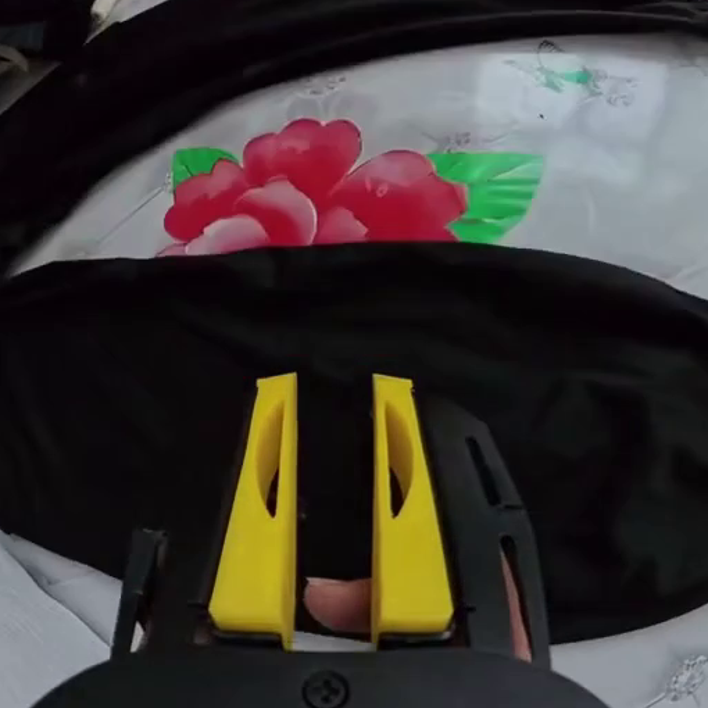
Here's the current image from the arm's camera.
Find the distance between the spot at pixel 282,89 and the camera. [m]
0.225
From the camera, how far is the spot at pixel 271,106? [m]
0.224
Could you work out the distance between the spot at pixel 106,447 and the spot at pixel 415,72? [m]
0.302
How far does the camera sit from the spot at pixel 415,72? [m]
0.206
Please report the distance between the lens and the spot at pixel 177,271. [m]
0.207
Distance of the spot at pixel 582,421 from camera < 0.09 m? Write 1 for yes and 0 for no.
0
